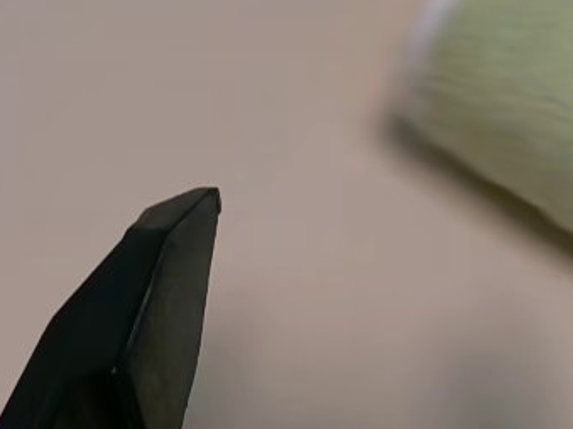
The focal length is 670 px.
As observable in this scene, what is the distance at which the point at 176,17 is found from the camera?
289 mm

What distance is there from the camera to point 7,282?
0.212m

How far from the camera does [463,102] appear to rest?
0.638 feet

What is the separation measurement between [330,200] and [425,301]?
4.6cm

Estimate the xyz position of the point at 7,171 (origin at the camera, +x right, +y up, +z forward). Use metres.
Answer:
(-0.097, 0.015, 0.241)

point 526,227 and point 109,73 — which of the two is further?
point 109,73

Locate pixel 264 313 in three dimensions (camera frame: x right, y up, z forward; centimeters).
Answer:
(-0.6, -2.7, 18.9)

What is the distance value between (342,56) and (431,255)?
0.345ft

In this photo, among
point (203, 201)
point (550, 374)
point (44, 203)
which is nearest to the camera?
point (203, 201)

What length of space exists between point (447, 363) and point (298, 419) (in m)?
0.040

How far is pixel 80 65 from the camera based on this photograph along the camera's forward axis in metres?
0.273

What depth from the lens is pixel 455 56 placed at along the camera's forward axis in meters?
0.193

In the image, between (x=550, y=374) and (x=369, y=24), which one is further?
(x=369, y=24)

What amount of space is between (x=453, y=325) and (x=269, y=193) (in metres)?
0.073

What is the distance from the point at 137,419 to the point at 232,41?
21.1 centimetres

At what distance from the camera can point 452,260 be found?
0.625 feet

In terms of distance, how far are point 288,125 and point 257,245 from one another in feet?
0.178

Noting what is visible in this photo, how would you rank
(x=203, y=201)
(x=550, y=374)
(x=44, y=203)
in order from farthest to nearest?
(x=44, y=203), (x=550, y=374), (x=203, y=201)

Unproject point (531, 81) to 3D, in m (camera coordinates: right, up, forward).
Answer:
(0.070, 0.038, 0.184)

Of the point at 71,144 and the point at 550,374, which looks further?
the point at 71,144

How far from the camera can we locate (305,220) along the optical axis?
207 millimetres

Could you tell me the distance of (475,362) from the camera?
17.1 cm

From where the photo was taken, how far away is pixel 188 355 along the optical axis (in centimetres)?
11.2
